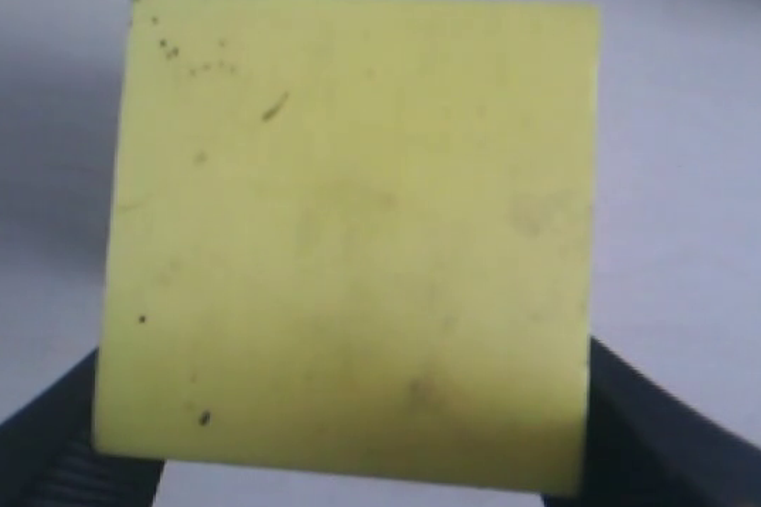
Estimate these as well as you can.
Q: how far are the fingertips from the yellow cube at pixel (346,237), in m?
0.045 metres.
